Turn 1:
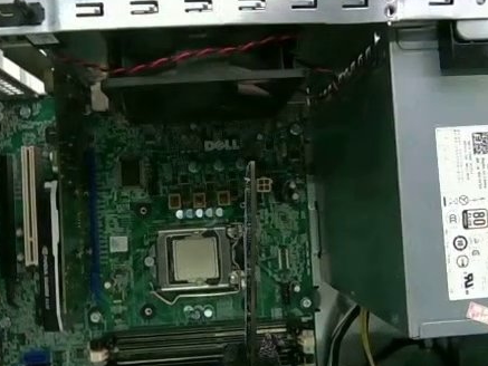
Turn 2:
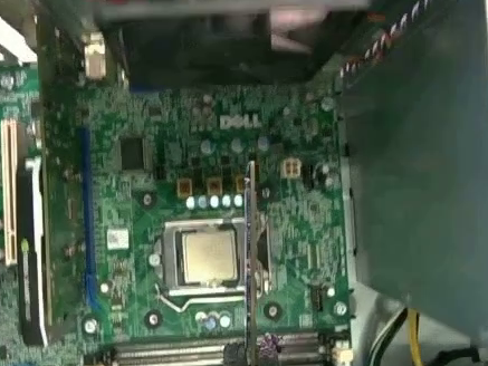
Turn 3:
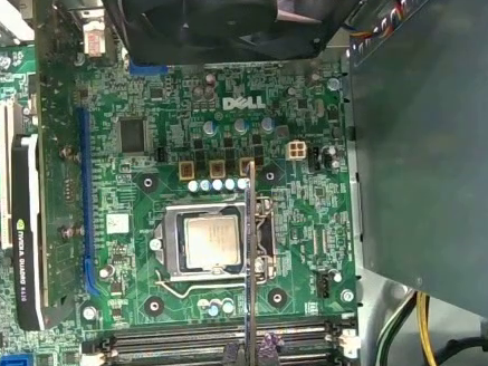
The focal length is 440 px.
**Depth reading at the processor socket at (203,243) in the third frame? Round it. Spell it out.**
Twenty-six centimetres.

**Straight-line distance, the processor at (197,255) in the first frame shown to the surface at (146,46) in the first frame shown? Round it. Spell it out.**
Eighteen centimetres.

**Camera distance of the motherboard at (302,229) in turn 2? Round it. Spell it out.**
Twenty-nine centimetres.

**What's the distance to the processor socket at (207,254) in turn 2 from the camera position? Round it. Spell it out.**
Twenty-seven centimetres.

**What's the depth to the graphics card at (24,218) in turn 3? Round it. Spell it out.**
Nineteen centimetres.

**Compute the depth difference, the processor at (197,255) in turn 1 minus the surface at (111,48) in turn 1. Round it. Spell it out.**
Thirteen centimetres.

